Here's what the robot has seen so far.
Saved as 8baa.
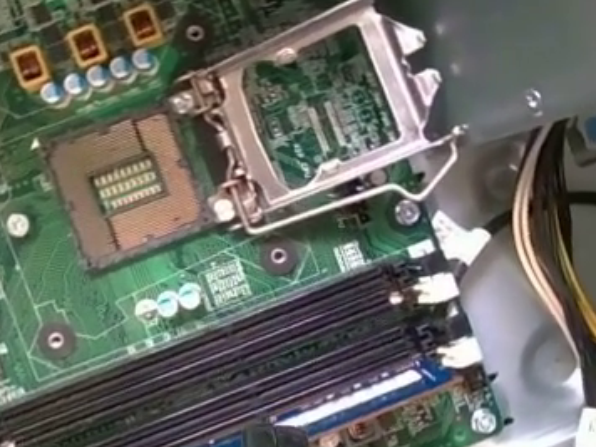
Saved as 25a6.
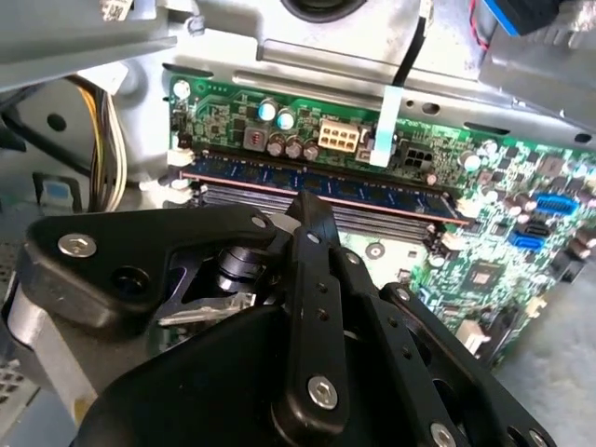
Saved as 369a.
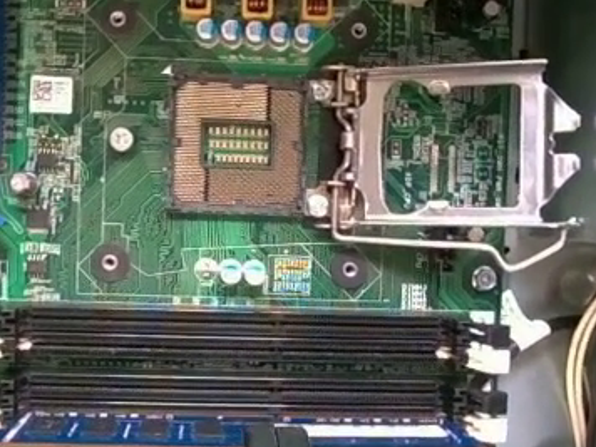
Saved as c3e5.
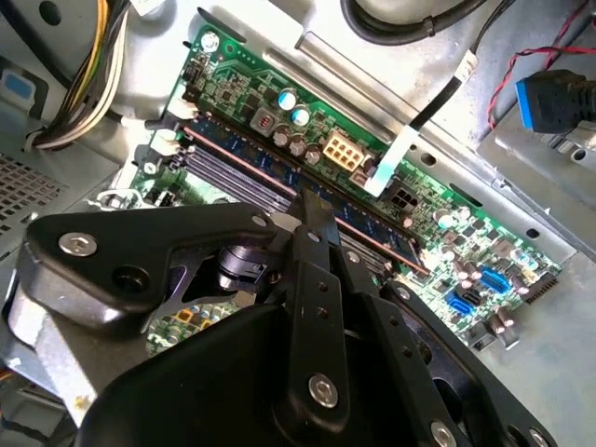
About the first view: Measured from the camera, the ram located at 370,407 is 7 in away.
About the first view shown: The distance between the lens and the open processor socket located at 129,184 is 8 in.
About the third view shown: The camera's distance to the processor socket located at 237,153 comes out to 8 in.
